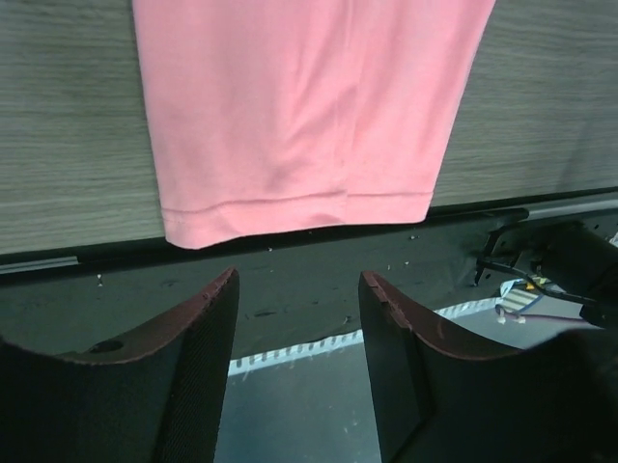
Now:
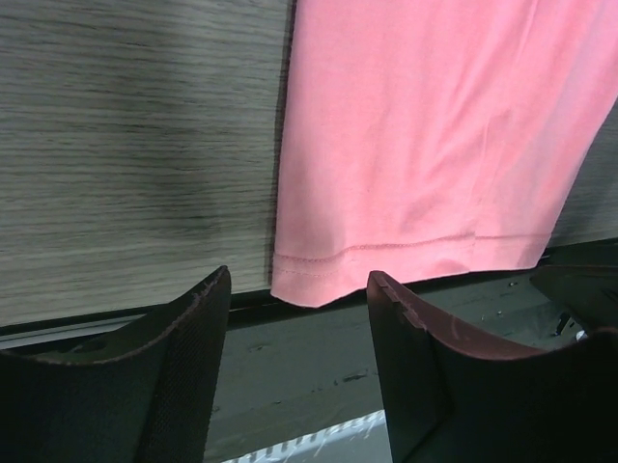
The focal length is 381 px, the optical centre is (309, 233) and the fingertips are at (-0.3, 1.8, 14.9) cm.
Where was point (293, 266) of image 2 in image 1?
[174, 216]
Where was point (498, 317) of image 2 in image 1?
[406, 268]
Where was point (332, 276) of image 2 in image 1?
[207, 225]
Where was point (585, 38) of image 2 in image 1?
[418, 21]
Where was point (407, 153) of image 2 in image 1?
[263, 125]
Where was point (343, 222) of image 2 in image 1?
[213, 181]
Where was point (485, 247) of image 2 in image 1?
[360, 203]
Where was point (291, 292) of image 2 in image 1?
[176, 238]
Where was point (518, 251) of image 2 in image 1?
[399, 207]
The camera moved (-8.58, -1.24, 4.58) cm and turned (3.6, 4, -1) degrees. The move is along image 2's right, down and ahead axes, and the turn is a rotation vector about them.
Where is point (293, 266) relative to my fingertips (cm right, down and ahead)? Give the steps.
Same point in image 1: (174, 216)
Lens distortion: small
Without the rotation = (174, 216) rotated by (-3.6, -4, 1) degrees = (144, 237)
Disparity in x = 144 - 293 = -149 px
Pixels from centre = 144 - 309 = -165 px
Depth = (focal length * move right - pixels from centre * move ahead) / disparity = (381 * (-8.58) - (-165) * 4.58) / (-149) = (-3268.98 - (-755.7)) / (-149) = -2513.28 / (-149) = 16.9 cm
Right of the camera = (x - centre x) * depth / focal length = (293 - 309) * 16.9 / 381 = -0.7 cm
Down from the camera = (y - centre y) * depth / focal length = (266 - 233) * 16.9 / 381 = 1.5 cm
From the fingertips = (right, down, depth) - fingertips = (-0.7, 1.5, 16.9) - (-0.3, 1.8, 14.9) = (-0.4, -0.3, 2.0) cm
If I closed now, would that point be between the fingertips? maybe
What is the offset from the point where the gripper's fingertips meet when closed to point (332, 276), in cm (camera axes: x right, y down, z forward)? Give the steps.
Same point in image 1: (207, 225)
Lens distortion: small
Without the rotation = (207, 225) rotated by (-3.6, -4, 1) degrees = (178, 247)
Disparity in x = 178 - 332 = -154 px
Pixels from centre = 178 - 309 = -131 px
Depth = (focal length * move right - pixels from centre * move ahead) / disparity = (381 * (-8.58) - (-131) * 4.58) / (-154) = (-3268.98 - (-599.98)) / (-154) = -2669 / (-154) = 17.3 cm
Right of the camera = (x - centre x) * depth / focal length = (332 - 309) * 17.3 / 381 = 1.0 cm
Down from the camera = (y - centre y) * depth / focal length = (276 - 233) * 17.3 / 381 = 2.0 cm
From the fingertips = (right, down, depth) - fingertips = (1.0, 2.0, 17.3) - (-0.3, 1.8, 14.9) = (1.3, 0.2, 2.4) cm
If I closed now, would that point be between the fingertips? no
